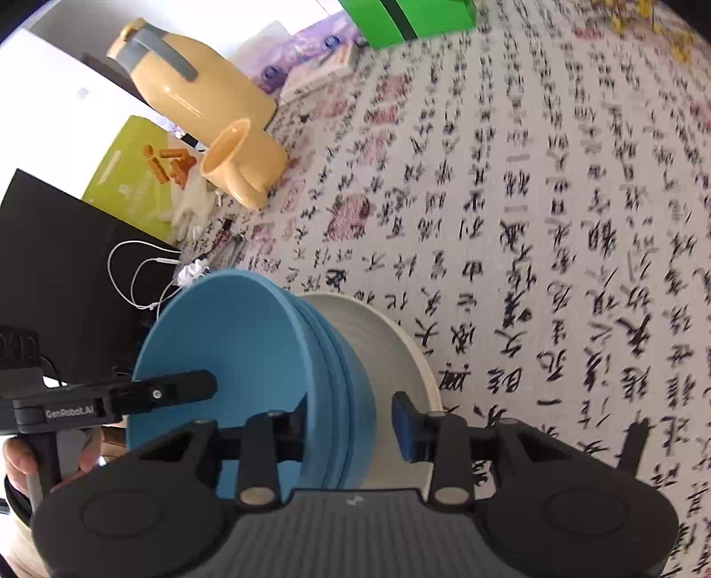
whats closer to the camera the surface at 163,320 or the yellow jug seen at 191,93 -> the surface at 163,320
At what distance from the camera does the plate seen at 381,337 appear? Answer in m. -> 0.217 m
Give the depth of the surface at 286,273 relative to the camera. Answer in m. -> 0.327 m
